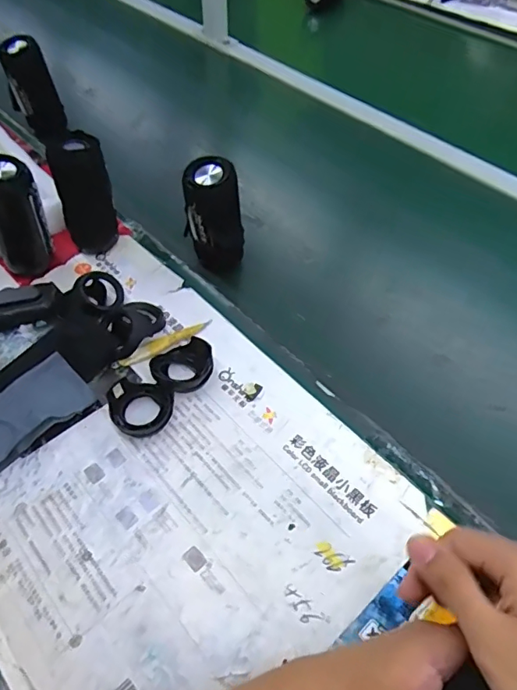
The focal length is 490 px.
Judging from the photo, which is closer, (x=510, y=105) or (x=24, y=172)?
(x=24, y=172)

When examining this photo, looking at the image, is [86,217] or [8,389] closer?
[8,389]

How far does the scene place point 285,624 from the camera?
40.7 cm

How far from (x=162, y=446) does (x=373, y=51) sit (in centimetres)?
134.1

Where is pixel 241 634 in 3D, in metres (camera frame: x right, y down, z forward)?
(-0.014, 0.239, 0.401)

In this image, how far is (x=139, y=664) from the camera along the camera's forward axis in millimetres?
388

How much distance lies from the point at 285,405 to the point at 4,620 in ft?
1.055

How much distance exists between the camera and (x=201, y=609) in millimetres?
412

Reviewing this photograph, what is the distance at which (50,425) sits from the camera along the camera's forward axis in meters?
0.510

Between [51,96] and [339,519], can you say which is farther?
[51,96]

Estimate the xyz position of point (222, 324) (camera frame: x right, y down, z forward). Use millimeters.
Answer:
(-44, -25, 606)

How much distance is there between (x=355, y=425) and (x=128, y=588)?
0.883 ft

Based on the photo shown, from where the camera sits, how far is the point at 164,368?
55.1 cm

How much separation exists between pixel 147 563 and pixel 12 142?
0.687m

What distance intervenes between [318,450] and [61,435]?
0.882ft

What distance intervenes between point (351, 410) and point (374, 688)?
281 millimetres

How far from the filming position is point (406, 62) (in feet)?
4.590

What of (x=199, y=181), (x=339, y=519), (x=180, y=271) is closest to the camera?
(x=339, y=519)

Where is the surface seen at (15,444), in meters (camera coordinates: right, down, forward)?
(-0.244, 0.100, 0.492)

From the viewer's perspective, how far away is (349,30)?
4.482 feet

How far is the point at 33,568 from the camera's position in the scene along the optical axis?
432 millimetres

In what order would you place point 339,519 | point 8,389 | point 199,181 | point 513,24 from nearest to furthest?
point 339,519 < point 8,389 < point 199,181 < point 513,24

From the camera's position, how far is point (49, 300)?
0.622 meters
